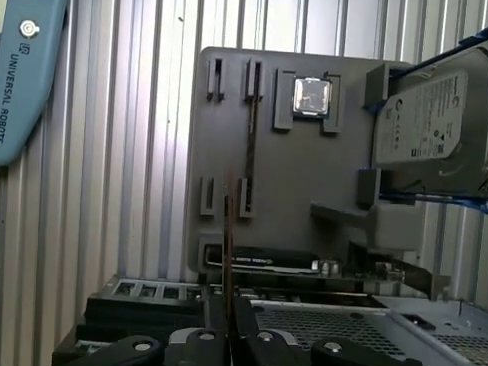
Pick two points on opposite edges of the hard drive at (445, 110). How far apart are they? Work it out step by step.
Physical span ≈ 10.3 cm
Edge pixels: (445, 54), (445, 195)
Span in pixels = 195 - 54 = 141 px
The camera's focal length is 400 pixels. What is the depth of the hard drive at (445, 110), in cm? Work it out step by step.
Depth = focal length * physical span / span in pixels = 400 * 10.3 / 141 = 29.2 cm
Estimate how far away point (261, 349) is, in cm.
11.0
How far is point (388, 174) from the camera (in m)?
0.348
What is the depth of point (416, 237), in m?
0.248
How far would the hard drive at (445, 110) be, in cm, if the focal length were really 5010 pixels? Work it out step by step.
Depth = focal length * physical span / span in pixels = 5010 * 10.3 / 141 = 366.0 cm
